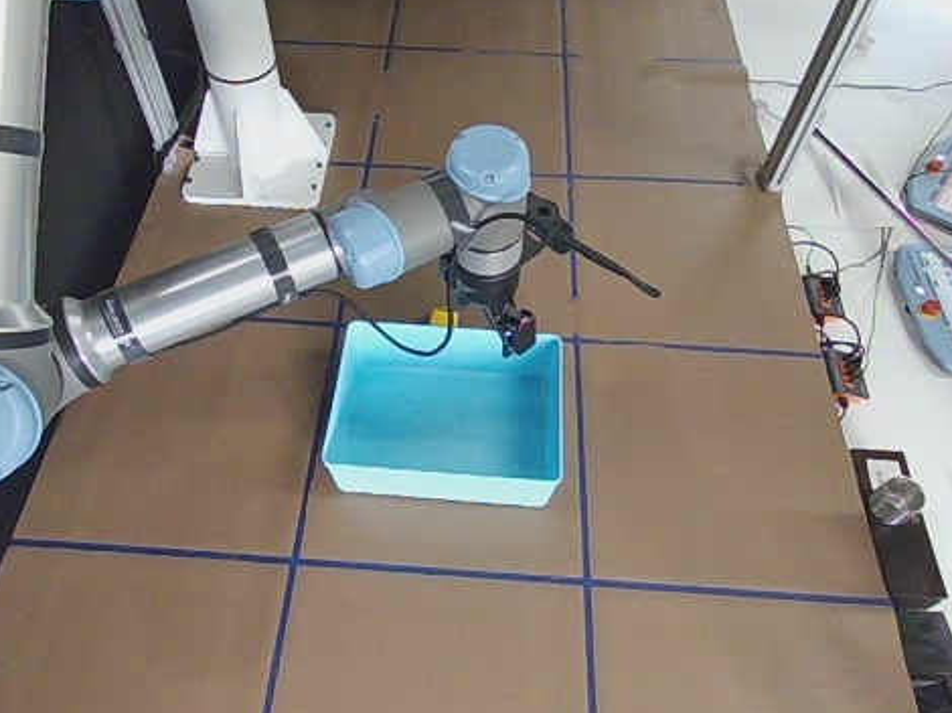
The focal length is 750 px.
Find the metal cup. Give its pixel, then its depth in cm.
(896, 501), 108.3 cm
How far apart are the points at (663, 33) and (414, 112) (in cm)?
65.7
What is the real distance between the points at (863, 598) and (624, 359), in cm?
46.7
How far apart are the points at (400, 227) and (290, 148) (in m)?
0.86
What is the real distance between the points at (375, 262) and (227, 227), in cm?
80.3
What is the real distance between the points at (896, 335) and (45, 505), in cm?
145.7
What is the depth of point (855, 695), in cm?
92.7
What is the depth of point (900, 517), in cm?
108.7
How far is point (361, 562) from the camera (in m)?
1.02
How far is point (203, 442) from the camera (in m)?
1.13
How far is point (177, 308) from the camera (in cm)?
74.6
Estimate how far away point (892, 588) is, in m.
1.02
